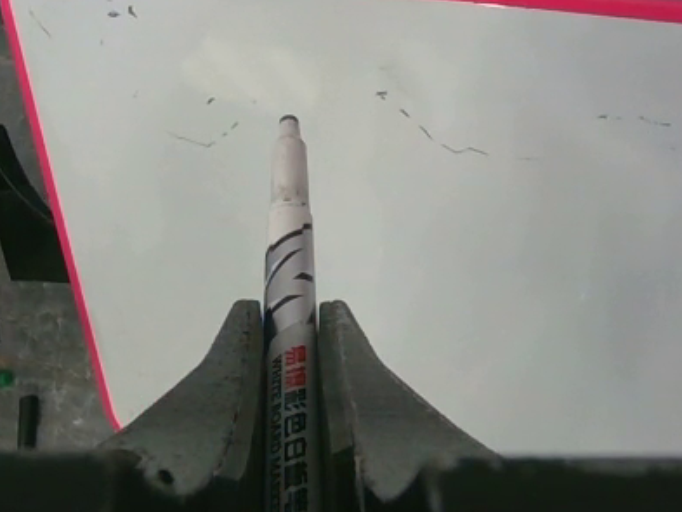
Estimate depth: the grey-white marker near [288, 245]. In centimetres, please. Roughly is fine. 14
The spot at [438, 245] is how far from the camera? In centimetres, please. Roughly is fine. 28
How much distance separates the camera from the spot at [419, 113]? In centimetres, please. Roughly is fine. 26
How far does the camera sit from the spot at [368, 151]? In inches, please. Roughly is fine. 11
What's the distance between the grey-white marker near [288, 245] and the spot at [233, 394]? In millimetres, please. 55
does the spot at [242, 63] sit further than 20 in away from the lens No
